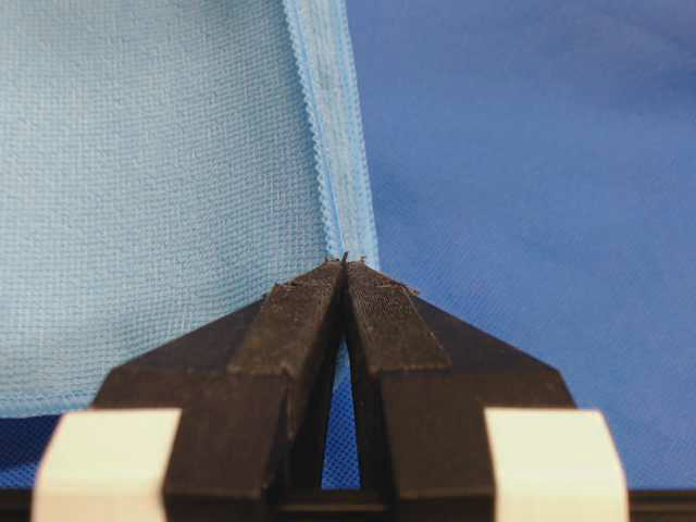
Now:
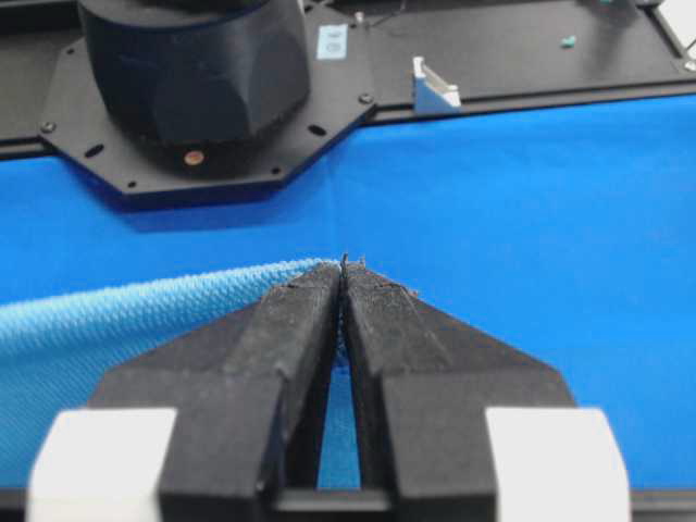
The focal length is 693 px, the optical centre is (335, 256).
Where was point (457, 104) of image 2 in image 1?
out of view
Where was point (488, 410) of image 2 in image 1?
on the gripper
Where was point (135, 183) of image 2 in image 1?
out of view
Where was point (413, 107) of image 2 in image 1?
out of view
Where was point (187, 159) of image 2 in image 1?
out of view
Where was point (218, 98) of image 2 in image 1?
out of view
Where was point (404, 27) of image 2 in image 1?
out of view
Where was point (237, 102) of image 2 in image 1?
out of view
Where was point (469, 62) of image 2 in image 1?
out of view
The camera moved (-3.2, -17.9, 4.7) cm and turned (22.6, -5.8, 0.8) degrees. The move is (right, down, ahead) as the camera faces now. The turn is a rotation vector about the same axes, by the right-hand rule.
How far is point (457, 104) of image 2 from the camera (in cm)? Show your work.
In image 1: out of view, so can't triangulate
Depth by eye ≈ 41.0 cm
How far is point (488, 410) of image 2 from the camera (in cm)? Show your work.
In image 1: it moves with the camera, so can't triangulate
Depth by eye ≈ 7.7 cm
